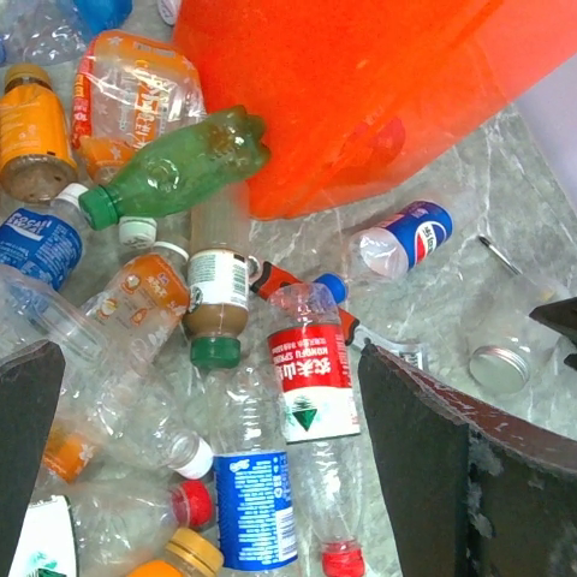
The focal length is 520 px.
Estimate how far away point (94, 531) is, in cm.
32.8
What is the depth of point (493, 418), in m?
0.09
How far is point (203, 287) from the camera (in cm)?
42.1
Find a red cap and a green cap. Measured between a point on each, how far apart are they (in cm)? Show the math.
Red cap: pixel (194, 504), depth ≈ 37.7 cm
Green cap: pixel (214, 354), depth ≈ 40.9 cm
Difference in the image plane ≈ 10.7 cm
Depth difference = 40.9 - 37.7 = 3.2 cm
Total distance = √(difference in the image plane² + depth difference²) = √(10.7² + 3.2²) = 11.2 cm
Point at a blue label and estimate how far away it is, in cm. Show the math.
Position in the image: (254, 486)
Opposite edges: (218, 515), (292, 509)
Size in pixels = √((292 - 218)² + (515 - 509)²) = 74 px
Real size ≈ 5.4 cm
Distance from the camera = focal length · real size / size in pixels = 520 · 5.4 / 74 = 37.9 cm
